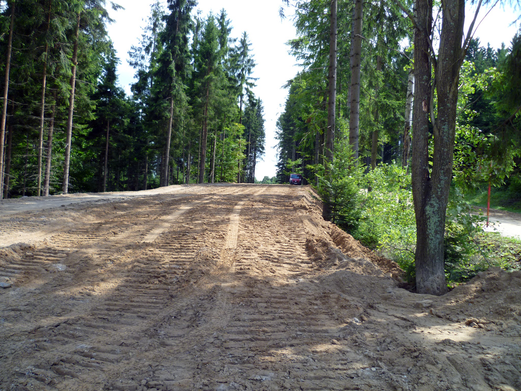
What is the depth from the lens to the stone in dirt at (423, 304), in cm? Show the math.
Opposite edges: (413, 305), (432, 302)
True span parallel to the image plane ≈ 26.8 cm
Span in pixels = √((432 - 413)² + (305 - 302)²) = 19 px
Focal length ≈ 300 px
Depth = focal length · true span / span in pixels = 300 · 26.8 / 19 = 423.2 cm
